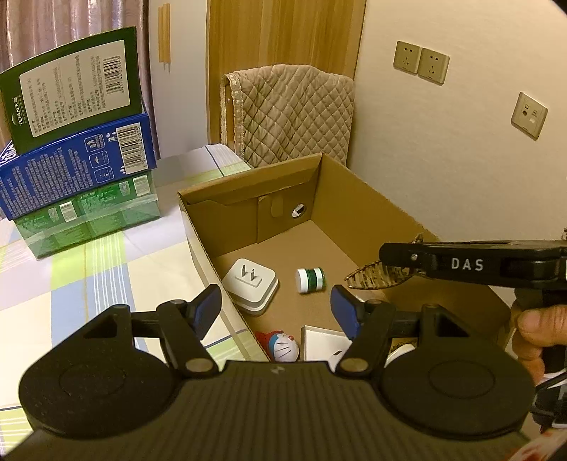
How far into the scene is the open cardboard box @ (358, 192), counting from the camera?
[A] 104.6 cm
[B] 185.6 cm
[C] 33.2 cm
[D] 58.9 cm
C
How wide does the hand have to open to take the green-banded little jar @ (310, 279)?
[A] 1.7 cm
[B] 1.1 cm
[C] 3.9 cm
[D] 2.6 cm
C
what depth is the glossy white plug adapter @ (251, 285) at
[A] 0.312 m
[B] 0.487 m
A
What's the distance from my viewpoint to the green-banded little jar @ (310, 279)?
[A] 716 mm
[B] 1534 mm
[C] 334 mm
C
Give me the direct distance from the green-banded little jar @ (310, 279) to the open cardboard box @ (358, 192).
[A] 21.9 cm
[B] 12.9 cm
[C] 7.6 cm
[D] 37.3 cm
B
